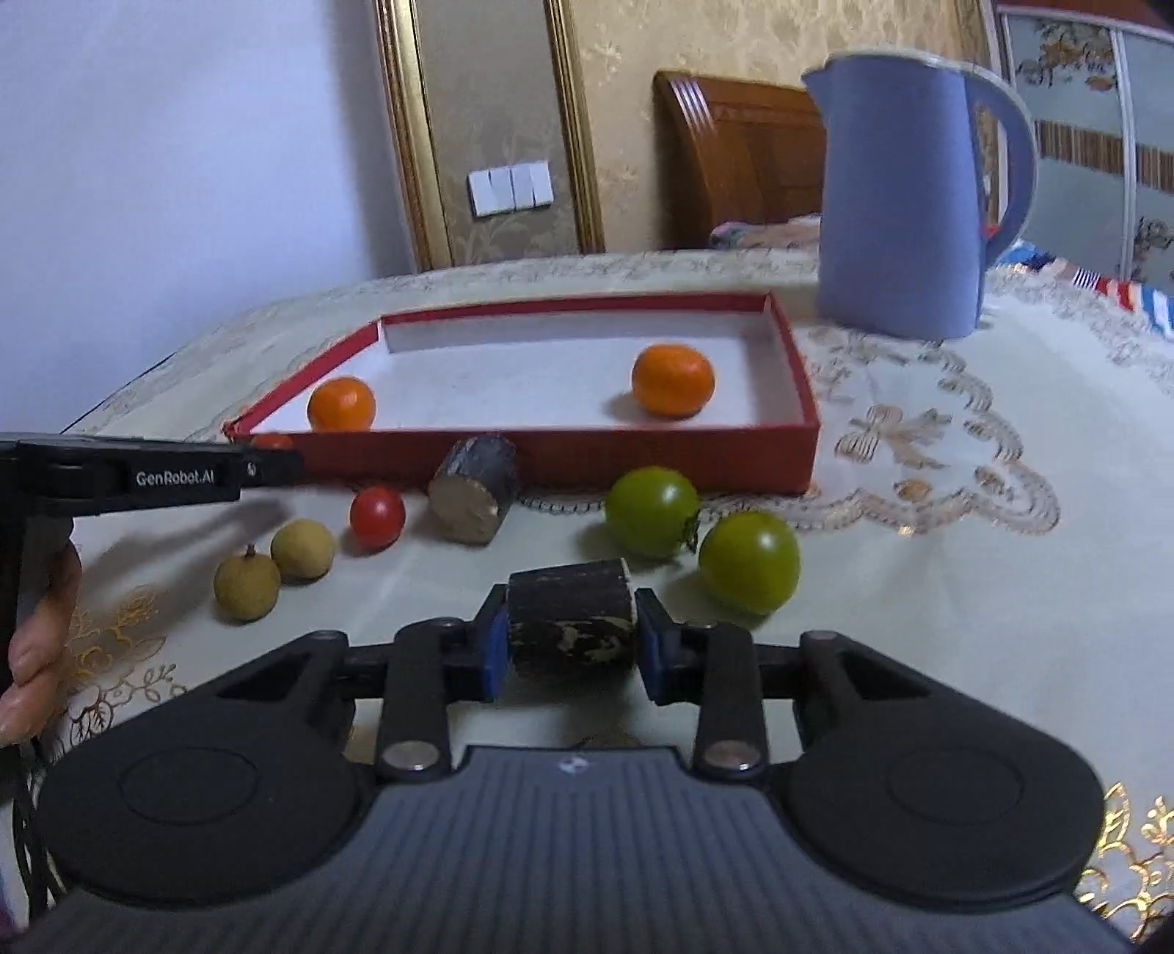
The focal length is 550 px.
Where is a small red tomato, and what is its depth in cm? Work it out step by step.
Location: (378, 515)
Opposite edges: (377, 486), (377, 552)
Size in the image = 552 - 486 = 66 px
Actual size ~ 2.9 cm
Distance from the camera = focal length * actual size / size in the image = 550 * 2.9 / 66 = 24.2 cm
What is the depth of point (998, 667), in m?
0.13
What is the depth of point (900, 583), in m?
0.17
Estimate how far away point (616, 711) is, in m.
0.15
